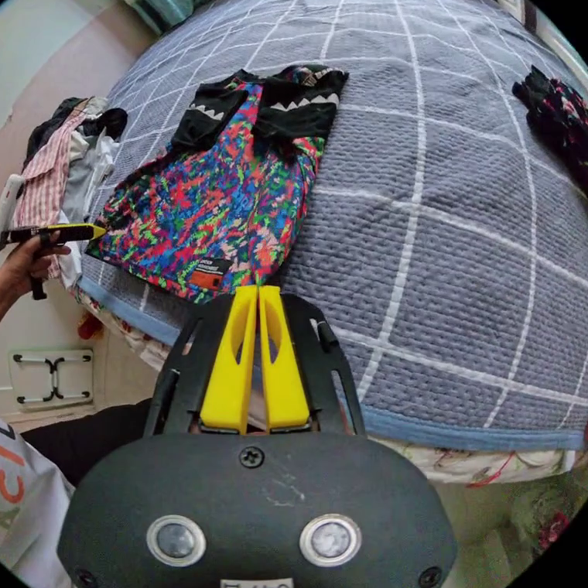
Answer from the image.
The real-world distance between point [134, 115] and point [439, 429] is approximately 91.5 cm.
The estimated distance from point [420, 212] to point [168, 231] is 32.2 cm.
Comparing point [134, 115] and point [415, 248], the more distant object is point [134, 115].
The photo places point [420, 212] at a depth of 19.8 cm.
Going straight from point [89, 325] to point [340, 162] covers 148.6 cm.
Of point [439, 429] and point [168, 231], the lower depth value goes to point [439, 429].
The z-distance from the camera to point [89, 325] is 91.3 cm.
